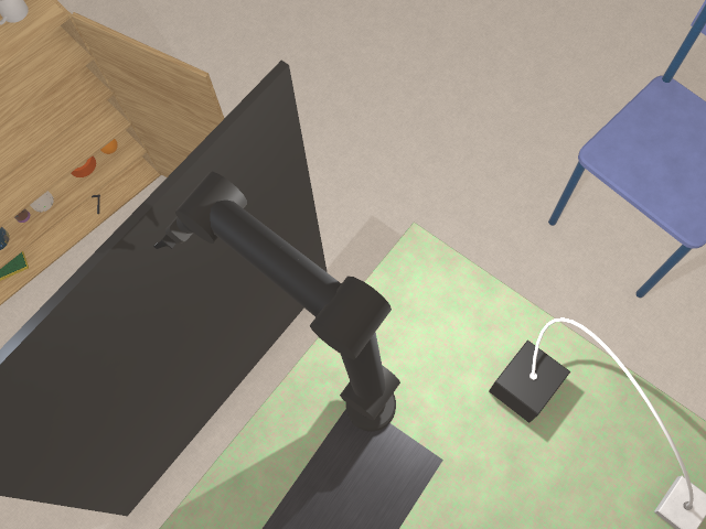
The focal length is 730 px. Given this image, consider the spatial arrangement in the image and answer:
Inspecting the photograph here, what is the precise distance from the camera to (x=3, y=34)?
190.5 centimetres

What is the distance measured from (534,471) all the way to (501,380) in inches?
7.55

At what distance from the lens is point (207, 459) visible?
234.2 centimetres

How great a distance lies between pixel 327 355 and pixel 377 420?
177 mm

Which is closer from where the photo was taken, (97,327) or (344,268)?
(97,327)

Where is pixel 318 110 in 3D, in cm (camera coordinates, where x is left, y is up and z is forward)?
(13.4, 59.0, 281.4)

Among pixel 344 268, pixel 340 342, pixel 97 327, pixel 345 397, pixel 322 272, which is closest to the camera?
pixel 340 342

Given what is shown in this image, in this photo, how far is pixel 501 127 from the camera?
275.9 centimetres

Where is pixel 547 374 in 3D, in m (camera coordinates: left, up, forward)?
(-0.367, -0.207, 1.392)

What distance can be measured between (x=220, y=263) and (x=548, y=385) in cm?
79.7

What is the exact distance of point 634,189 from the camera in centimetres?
213.6

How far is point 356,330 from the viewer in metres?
0.934

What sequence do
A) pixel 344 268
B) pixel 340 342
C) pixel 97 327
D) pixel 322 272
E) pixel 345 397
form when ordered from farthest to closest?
pixel 344 268 > pixel 97 327 > pixel 345 397 > pixel 322 272 > pixel 340 342

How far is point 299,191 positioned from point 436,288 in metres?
0.498

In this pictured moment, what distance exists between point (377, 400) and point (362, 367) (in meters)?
0.212

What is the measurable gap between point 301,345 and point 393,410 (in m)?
1.070

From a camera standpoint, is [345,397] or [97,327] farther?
[97,327]

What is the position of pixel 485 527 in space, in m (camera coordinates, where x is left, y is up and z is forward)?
(-0.249, -0.493, 1.381)

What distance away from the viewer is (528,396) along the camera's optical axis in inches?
54.24

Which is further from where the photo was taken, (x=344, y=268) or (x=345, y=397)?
(x=344, y=268)

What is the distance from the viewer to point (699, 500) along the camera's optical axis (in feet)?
4.466

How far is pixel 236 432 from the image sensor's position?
237.1 centimetres

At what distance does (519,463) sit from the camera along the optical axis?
1421 mm
